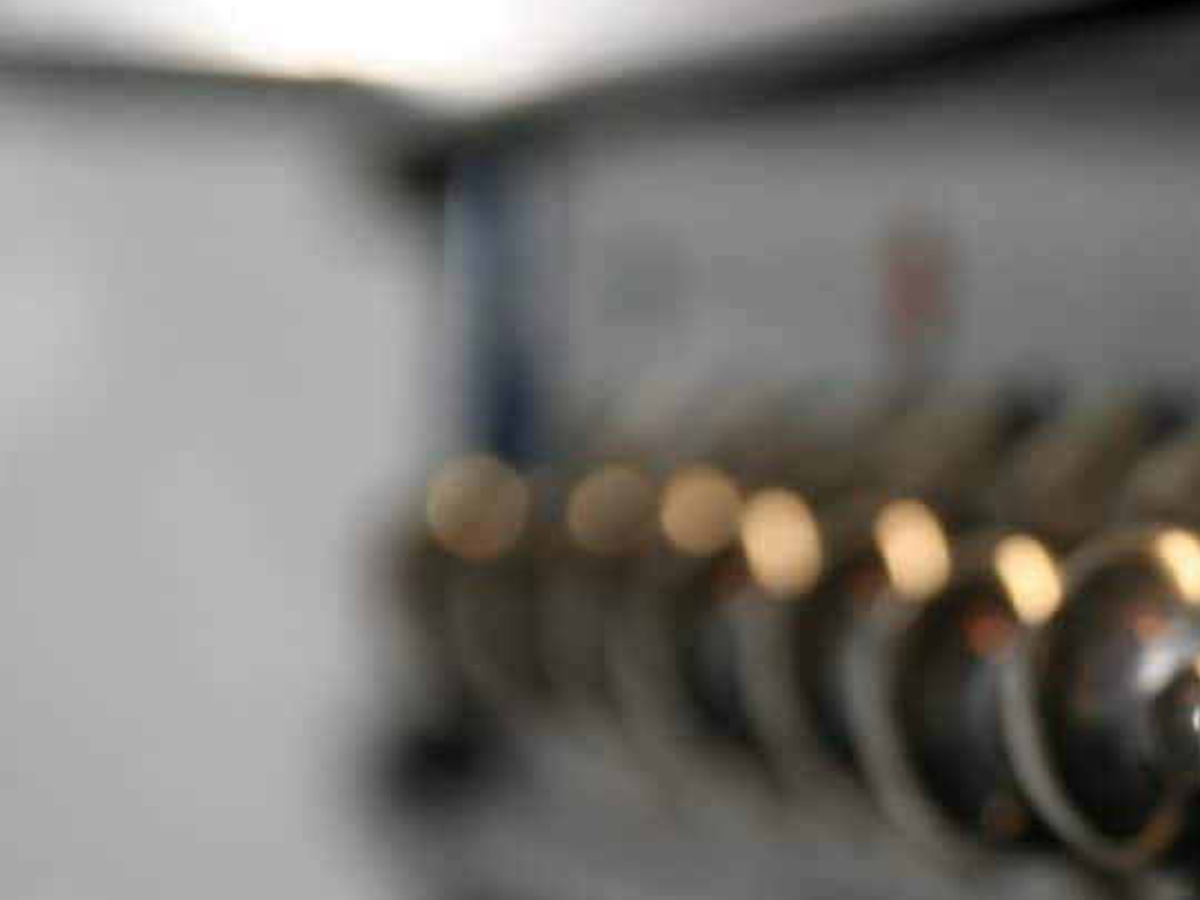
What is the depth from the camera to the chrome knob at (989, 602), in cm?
50.5
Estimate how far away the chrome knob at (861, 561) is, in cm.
55.7
